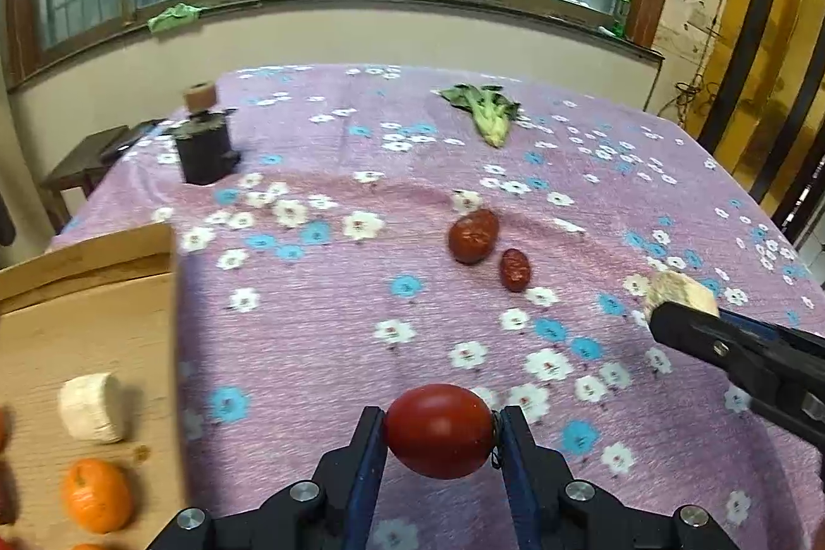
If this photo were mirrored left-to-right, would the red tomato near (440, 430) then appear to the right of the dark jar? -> no
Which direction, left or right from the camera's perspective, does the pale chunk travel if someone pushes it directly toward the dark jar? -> left
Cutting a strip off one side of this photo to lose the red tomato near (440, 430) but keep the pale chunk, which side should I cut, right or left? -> left
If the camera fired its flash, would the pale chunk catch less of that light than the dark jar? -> no
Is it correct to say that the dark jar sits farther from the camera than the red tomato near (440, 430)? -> yes
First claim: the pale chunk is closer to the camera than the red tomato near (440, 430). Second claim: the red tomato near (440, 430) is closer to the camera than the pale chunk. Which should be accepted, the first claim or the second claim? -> the second claim
